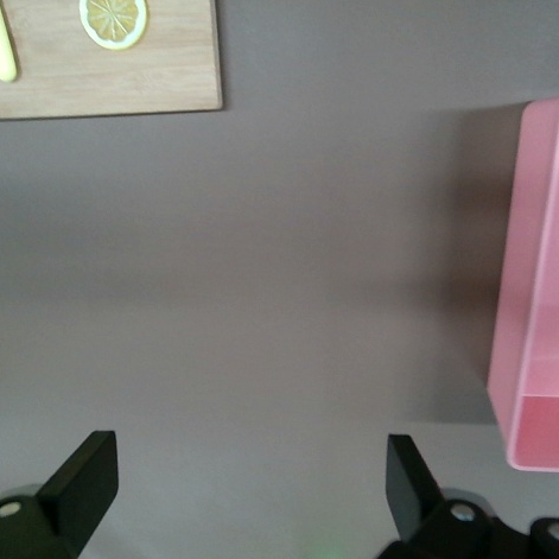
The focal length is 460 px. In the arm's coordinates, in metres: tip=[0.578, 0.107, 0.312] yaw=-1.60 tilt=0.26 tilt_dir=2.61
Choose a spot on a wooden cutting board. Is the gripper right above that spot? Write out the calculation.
Wooden cutting board: at (71, 77)
Where the gripper would land: (312, 231)
Gap right in the image ≈ -0.220 m
Gap up in the image ≈ 0.144 m
Image right, in the arm's axes = (cos(yaw), sin(yaw)) = (cos(-1.60), sin(-1.60)) = (-0.029, -1.000)
Image up, in the arm's axes = (-sin(yaw), cos(yaw)) = (1.000, -0.029)
Move = gap right · image right + gap up · image up = -0.220 · (-0.029, -1.000) + 0.144 · (1.000, -0.029) = (0.150, 0.216) m
Target = tip + move = (0.578, 0.107) + (0.150, 0.216) = (0.728, 0.323) m
Distance to move = √(0.150² + 0.216²) = 0.263 m
Lined up (within 0.02 m)? 0.263 ≥ 0.02, so no
